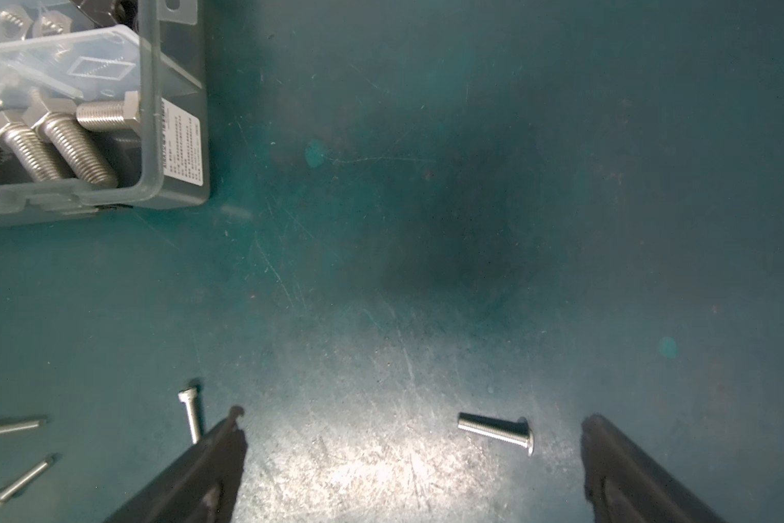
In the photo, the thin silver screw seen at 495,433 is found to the right of the gripper.
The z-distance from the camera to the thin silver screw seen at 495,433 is 7.1 inches.
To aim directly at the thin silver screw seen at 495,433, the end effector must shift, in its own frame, down.
